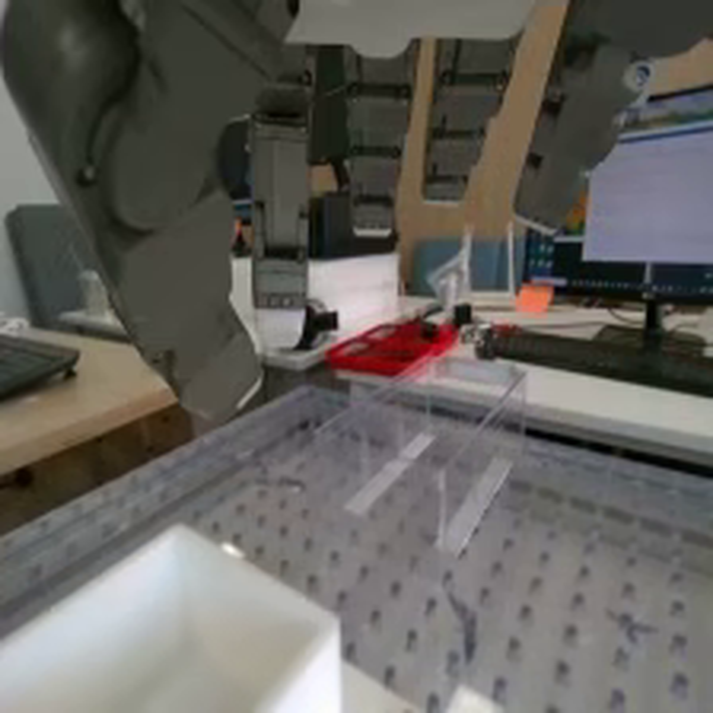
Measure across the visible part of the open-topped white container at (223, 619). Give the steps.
True size ≈ 12.4 cm
Edge pixels: (33, 619), (335, 619)
Size in the image = 335 - 33 = 302 px
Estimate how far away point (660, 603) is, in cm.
25.6
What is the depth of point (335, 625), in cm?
17.2
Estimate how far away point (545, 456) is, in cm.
40.8
